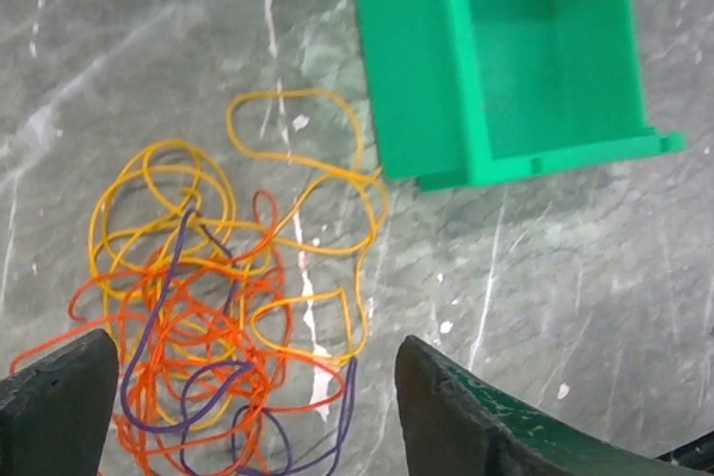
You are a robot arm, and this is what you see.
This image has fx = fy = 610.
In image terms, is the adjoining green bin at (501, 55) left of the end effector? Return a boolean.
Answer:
false
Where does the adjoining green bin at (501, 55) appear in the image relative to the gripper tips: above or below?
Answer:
above
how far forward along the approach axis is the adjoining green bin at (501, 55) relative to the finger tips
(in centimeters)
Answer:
24.1 centimeters
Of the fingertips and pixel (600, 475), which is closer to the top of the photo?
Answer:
the fingertips
